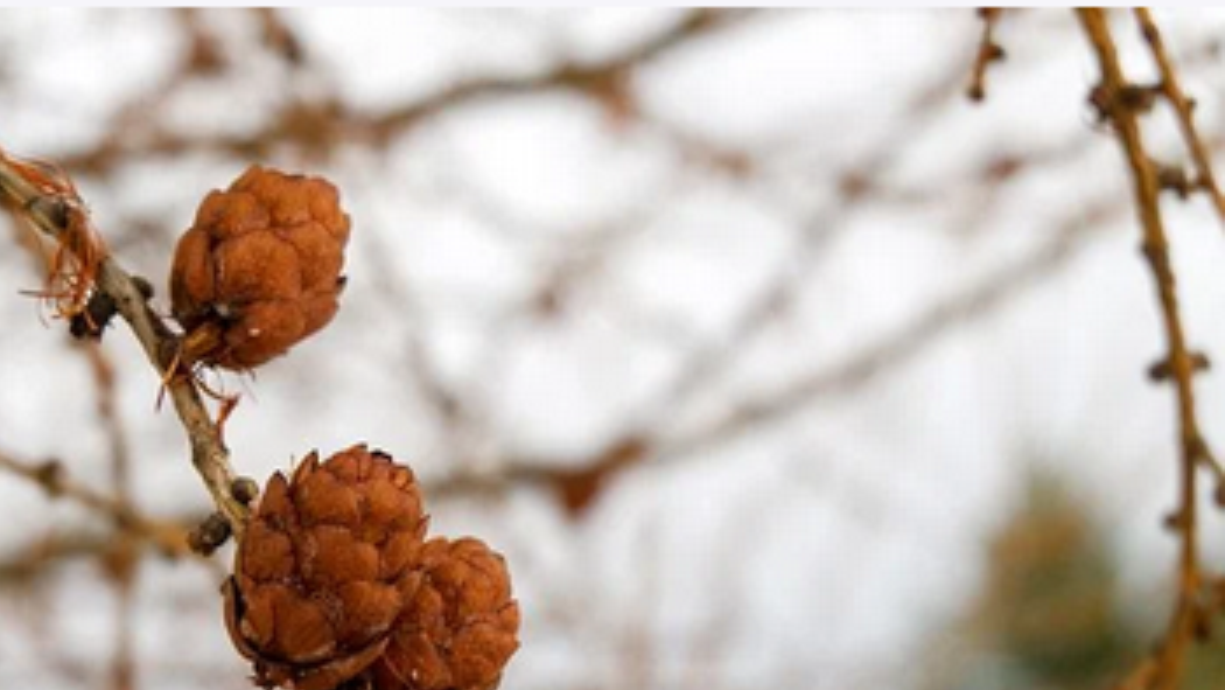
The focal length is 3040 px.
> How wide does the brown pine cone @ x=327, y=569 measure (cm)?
I'd estimate 1.9 cm.
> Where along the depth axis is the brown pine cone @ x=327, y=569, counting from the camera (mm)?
That's 338 mm.
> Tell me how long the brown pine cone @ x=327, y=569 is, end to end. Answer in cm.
Maybe 2.9 cm.
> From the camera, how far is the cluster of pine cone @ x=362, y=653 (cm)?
It's about 34.4 cm away.
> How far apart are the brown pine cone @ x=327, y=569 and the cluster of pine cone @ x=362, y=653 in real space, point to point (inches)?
approx 0.5 in
